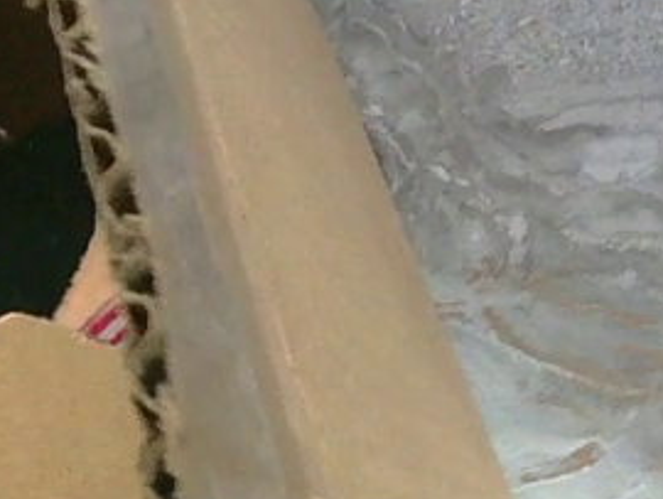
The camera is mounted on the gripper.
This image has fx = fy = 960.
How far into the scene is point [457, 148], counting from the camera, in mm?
309
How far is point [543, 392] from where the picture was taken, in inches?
10.9
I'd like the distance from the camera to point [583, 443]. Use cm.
26.8
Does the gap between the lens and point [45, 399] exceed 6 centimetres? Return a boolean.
True
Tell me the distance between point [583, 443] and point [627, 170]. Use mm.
82
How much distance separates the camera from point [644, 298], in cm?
27.4
